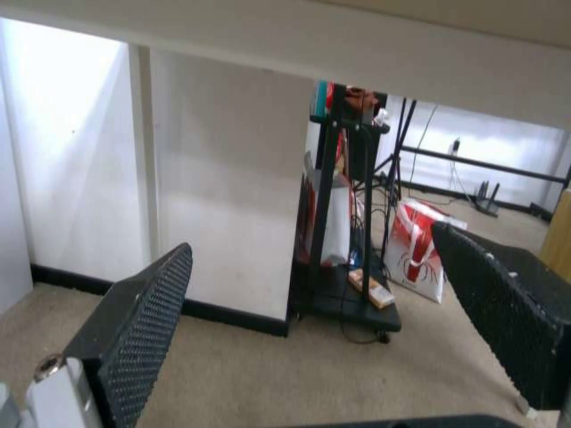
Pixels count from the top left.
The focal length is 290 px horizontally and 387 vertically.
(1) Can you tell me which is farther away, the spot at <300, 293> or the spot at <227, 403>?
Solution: The spot at <300, 293>
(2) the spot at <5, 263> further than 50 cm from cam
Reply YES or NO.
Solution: YES
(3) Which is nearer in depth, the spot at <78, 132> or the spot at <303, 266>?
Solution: The spot at <78, 132>
